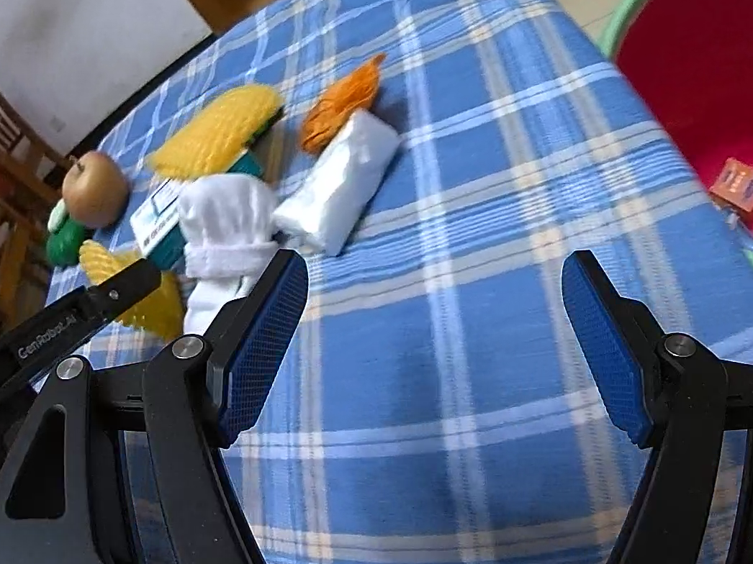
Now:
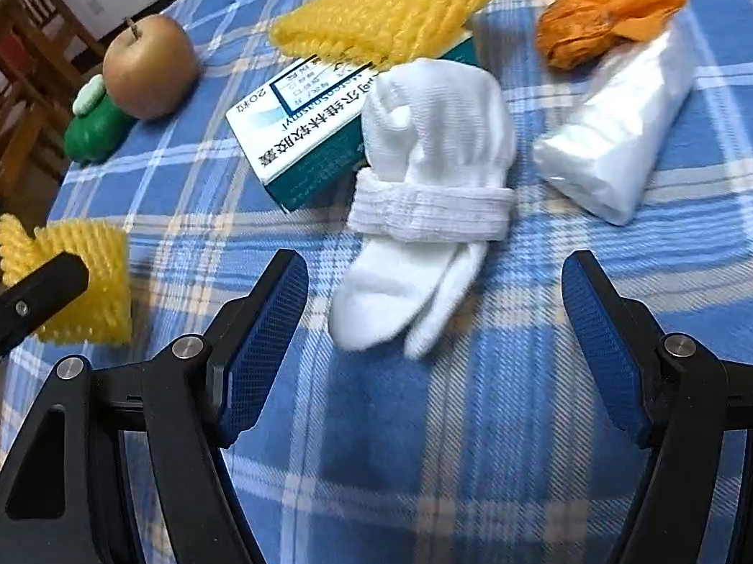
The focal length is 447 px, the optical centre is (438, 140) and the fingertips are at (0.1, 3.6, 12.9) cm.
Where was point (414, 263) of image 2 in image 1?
[219, 290]
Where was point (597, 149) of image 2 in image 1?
[300, 212]
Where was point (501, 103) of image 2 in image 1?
[261, 190]
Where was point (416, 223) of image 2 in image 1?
[207, 268]
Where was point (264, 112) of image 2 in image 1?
[146, 216]
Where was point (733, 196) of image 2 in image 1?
[418, 224]
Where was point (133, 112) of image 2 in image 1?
[89, 225]
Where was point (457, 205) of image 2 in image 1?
[230, 255]
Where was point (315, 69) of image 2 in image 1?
[172, 185]
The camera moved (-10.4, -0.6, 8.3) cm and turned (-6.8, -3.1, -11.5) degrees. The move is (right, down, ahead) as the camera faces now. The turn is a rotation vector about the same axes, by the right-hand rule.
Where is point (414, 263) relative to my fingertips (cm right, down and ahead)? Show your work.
In image 1: (219, 290)
Lens distortion: too large to triangulate
Depth by eye ~ 12.2 cm
Right of the camera = (x - centre x) * depth / focal length = (414 - 438) * 12.2 / 447 = -0.7 cm
Down from the camera = (y - centre y) * depth / focal length = (263 - 140) * 12.2 / 447 = 3.4 cm
Offset = (right, down, depth) - fingertips = (-0.7, 3.4, 12.2) - (0.1, 3.6, 12.9) = (-0.8, -0.2, -0.7) cm
Between the fingers? yes
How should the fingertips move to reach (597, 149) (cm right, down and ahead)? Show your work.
In image 1: (300, 212)
Lens distortion: small
Without the rotation = (300, 212) rotated by (6.8, 3.1, 11.5) degrees = (321, 132)
Disparity in x = 321 - 597 = -276 px
Pixels from centre = 321 - 438 = -117 px
Depth = (focal length * move right - pixels from centre * move ahead) / disparity = (447 * (-10.4) - (-117) * 8.3) / (-276) = (-4648.8 - (-971.1)) / (-276) = -3677.7 / (-276) = 13.3 cm
Right of the camera ~ 5.0 cm
Down from the camera ~ 0.3 cm
Offset = (right, down, depth) - fingertips = (5.0, 0.3, 13.3) - (0.1, 3.6, 12.9) = (4.9, -3.3, 0.4) cm
Between the fingers? no
